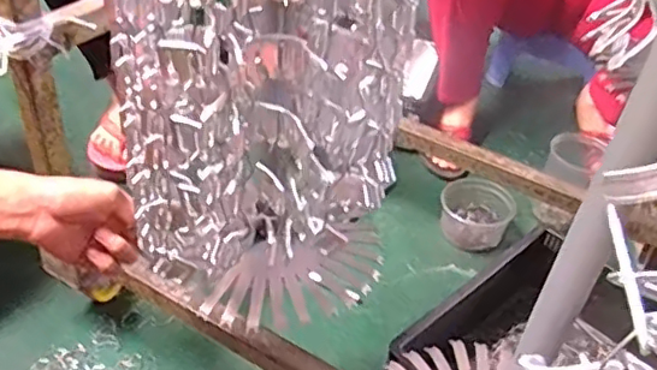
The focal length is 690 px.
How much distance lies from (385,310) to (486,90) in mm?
720

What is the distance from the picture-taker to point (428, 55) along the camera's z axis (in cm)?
139.3

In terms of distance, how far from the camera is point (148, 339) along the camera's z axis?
2.977ft

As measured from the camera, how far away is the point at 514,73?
4.949 feet

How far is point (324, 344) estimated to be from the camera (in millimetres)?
911

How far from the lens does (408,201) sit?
3.870 feet

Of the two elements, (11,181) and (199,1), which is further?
(11,181)

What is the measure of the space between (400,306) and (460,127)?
42.7 cm

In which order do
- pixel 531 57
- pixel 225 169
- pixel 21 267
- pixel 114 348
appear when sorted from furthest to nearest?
pixel 531 57
pixel 21 267
pixel 114 348
pixel 225 169

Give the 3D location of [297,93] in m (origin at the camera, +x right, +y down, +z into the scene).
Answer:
(-0.019, -0.058, 0.440)

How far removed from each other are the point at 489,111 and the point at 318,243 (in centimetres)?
106.8

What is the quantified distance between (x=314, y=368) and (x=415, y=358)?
157 millimetres

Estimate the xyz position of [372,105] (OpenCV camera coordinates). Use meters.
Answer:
(0.032, -0.058, 0.500)

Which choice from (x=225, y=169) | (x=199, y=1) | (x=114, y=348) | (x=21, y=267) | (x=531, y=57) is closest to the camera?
(x=199, y=1)

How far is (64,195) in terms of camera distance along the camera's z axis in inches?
23.10

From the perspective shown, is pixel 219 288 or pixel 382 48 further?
pixel 219 288

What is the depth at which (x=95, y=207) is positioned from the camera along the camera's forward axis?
0.602m

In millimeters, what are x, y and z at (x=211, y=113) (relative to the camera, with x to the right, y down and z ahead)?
(-73, -45, 434)

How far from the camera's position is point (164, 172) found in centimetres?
49.7

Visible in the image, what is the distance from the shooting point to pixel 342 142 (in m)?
0.485

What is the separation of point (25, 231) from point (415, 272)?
2.049ft

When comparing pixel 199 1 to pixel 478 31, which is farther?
pixel 478 31

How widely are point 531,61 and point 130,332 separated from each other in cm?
101.5
